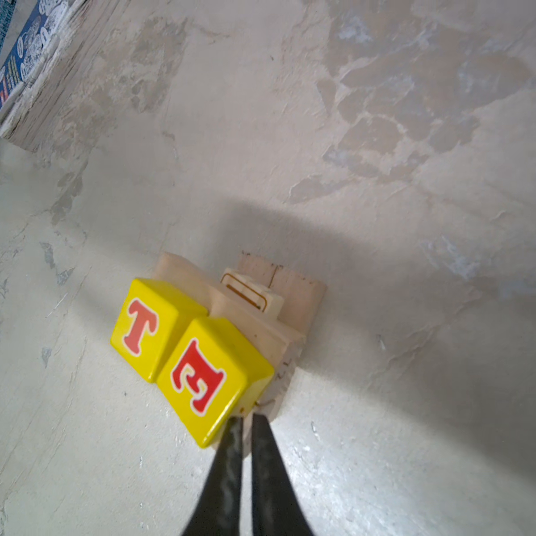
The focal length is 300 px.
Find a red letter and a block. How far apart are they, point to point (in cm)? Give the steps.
Red letter: pixel (143, 315), depth ≈ 11.8 cm
Block: pixel (214, 378), depth ≈ 9.7 cm
Gap across the image ≈ 3.4 cm
Depth gap = 11.8 − 9.7 = 2.1 cm
Distance = √(gap across the image² + depth gap²) = √(3.4² + 2.1²) = 4.0 cm
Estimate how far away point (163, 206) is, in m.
0.233
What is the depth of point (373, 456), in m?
0.139
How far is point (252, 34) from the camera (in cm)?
21.2
